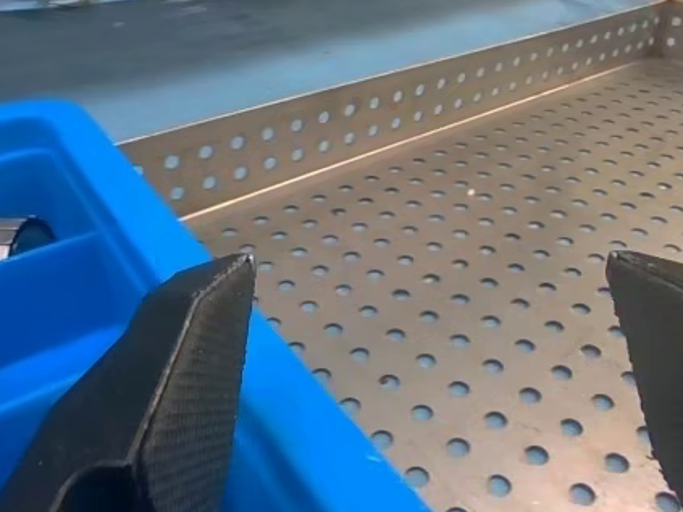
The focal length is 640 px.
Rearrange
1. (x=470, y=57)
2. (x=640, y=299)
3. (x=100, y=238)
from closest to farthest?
1. (x=640, y=299)
2. (x=100, y=238)
3. (x=470, y=57)

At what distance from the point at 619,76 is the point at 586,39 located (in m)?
0.040

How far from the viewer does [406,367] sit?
203mm

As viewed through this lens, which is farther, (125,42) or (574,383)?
(125,42)

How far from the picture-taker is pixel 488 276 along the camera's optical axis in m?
0.238

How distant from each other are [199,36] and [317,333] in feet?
1.104

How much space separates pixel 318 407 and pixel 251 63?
0.352m

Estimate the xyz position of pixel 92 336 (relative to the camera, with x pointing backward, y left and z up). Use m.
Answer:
(-0.199, 0.076, -0.024)

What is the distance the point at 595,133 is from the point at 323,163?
151mm

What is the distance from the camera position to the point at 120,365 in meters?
0.072

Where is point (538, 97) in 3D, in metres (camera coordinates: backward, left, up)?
(-0.379, -0.120, 0.096)

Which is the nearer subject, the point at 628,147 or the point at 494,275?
the point at 494,275

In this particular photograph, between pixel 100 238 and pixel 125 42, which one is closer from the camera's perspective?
pixel 100 238

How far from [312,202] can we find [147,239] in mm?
133

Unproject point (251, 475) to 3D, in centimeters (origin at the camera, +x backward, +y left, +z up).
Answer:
(-12.0, 1.6, -4.0)

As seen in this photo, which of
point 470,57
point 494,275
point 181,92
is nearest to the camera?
point 494,275

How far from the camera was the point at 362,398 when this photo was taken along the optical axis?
19.3cm

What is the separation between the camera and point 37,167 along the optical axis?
216 millimetres

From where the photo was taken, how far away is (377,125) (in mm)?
315

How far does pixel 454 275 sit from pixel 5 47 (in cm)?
39.1

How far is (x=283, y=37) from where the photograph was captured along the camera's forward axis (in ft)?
1.552

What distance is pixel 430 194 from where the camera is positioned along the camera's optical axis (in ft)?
0.947

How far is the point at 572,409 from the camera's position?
0.610 ft
